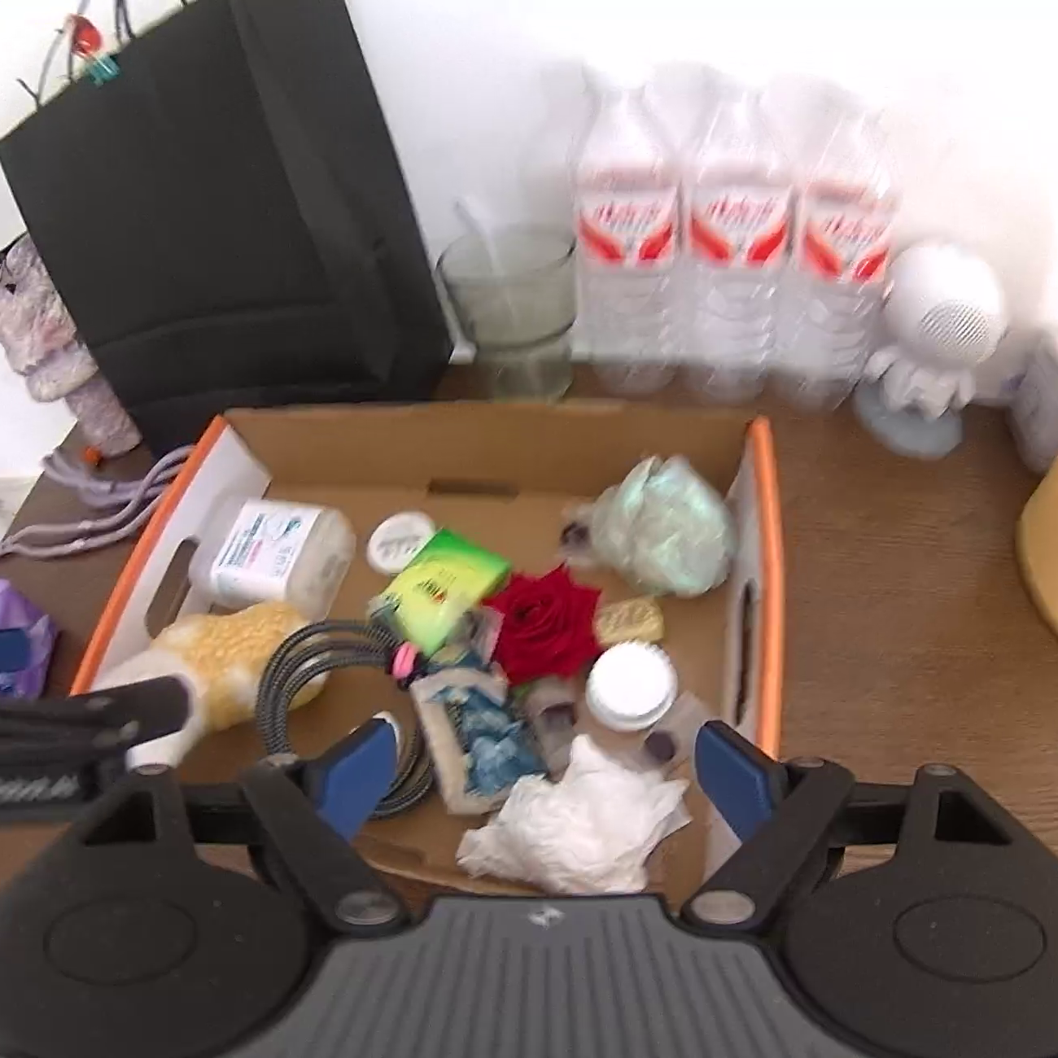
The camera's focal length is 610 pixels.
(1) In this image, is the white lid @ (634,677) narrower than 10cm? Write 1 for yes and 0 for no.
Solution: 1
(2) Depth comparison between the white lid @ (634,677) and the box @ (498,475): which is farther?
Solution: Seen from the camera, of the white lid @ (634,677) and the box @ (498,475) the further one is the box.
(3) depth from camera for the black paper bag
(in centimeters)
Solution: The depth of the black paper bag is 24.2cm.
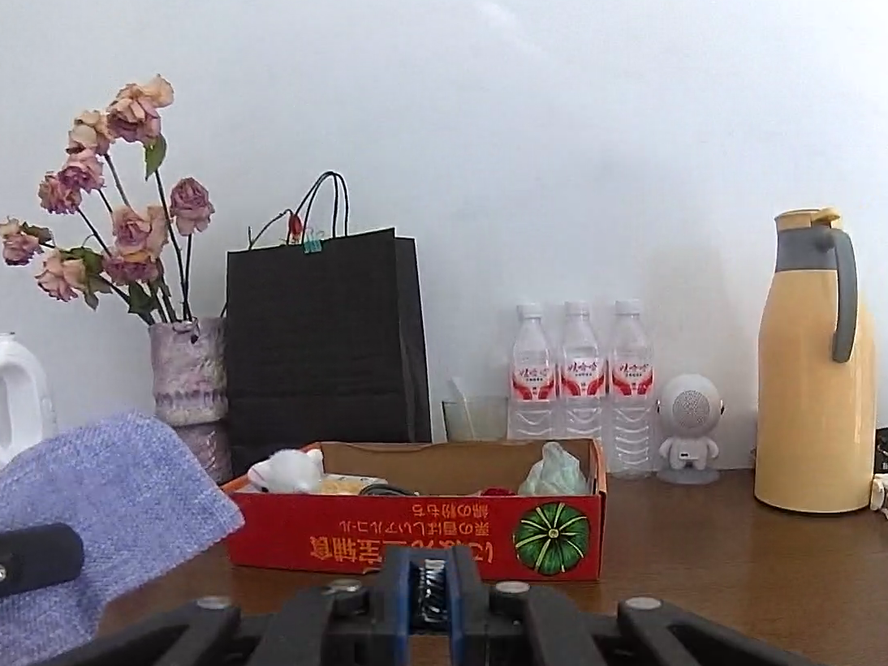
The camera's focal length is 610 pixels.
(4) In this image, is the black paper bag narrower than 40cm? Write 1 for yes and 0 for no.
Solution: 1
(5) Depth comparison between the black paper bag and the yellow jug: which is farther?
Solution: Seen from the camera, of the black paper bag and the yellow jug the further one is the black paper bag.
